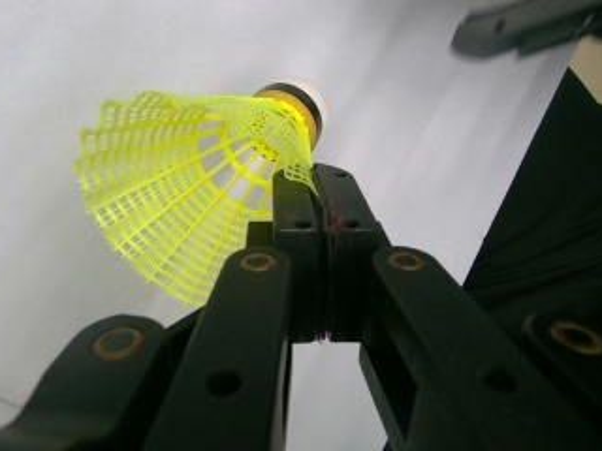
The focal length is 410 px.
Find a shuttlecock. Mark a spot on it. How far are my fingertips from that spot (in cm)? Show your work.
Where the fingertips would meet: pixel (306, 208), depth ≈ 10.8 cm
Shuttlecock: pixel (179, 198), depth ≈ 14.5 cm
Forward = object depth − fingertip depth = 14.5 − 10.8 = 3.7 cm
Right of the fingertips ≈ -4.3 cm
Down from the fingertips ≈ -0.5 cm
Straight-line distance = √(forward² + right² + down²) = √(3.7² + (-4.3)² + (-0.5)²) = 5.7 cm
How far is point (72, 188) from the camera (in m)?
0.162
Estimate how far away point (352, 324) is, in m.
0.088
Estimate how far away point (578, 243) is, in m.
0.290
